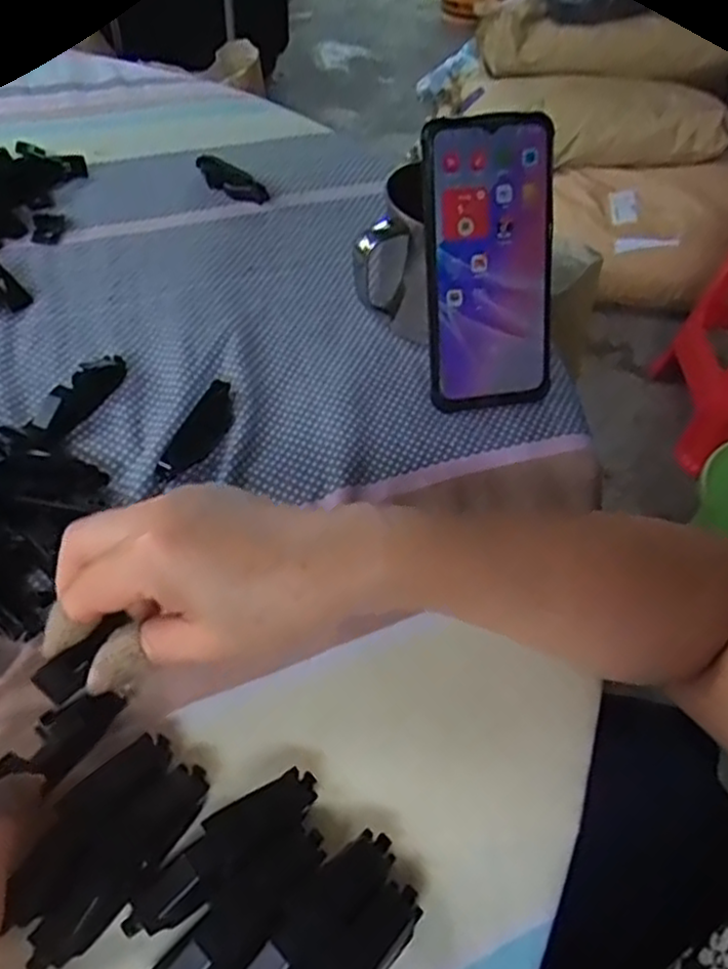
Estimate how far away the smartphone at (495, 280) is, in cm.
43.9
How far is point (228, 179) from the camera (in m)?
0.610
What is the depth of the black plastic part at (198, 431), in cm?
42.1
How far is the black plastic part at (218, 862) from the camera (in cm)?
27.8
